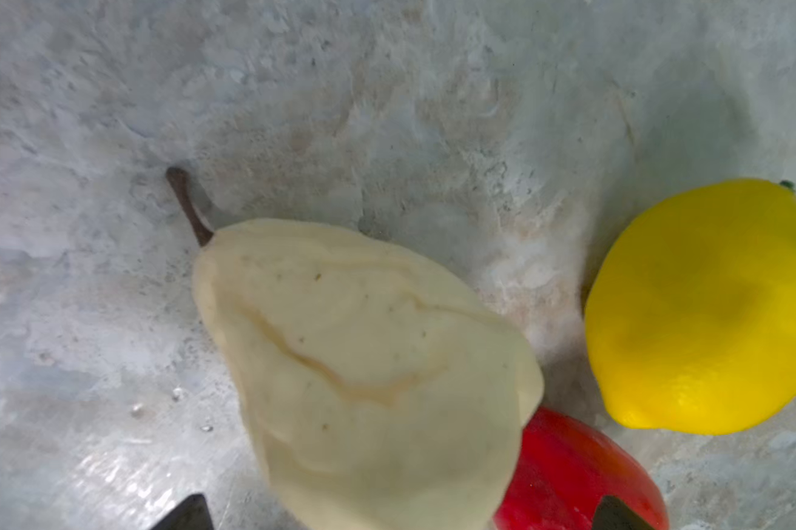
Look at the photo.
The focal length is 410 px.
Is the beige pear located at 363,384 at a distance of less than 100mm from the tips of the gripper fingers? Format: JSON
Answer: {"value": true}
